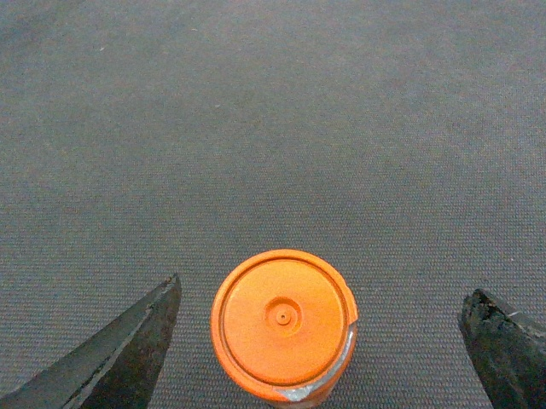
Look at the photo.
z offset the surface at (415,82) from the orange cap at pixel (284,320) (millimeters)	205
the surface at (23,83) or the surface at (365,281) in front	surface at (365,281)
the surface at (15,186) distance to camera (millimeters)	261
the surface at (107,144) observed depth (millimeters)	282
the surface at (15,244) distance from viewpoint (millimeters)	228
